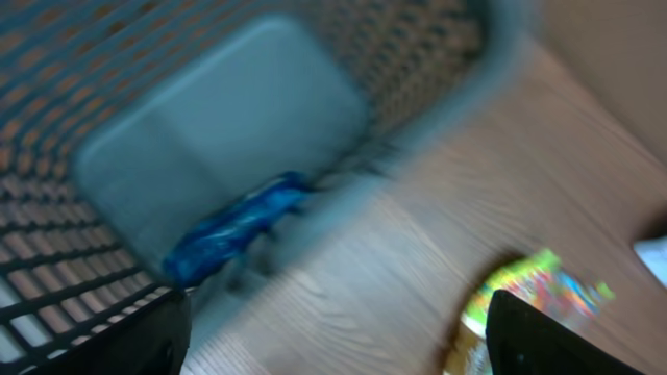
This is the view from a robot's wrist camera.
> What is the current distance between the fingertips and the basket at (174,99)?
43.1 cm.
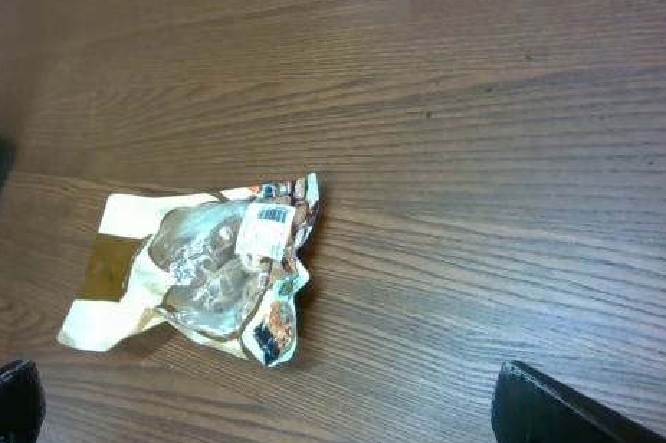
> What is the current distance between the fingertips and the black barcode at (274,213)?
27.8 cm.
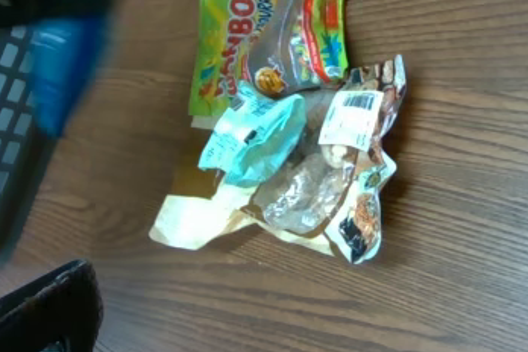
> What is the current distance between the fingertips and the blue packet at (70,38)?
25.1 cm.
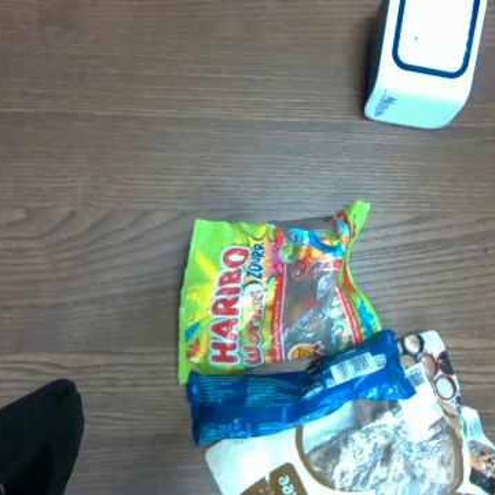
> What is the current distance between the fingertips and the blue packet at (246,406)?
28.5 cm.
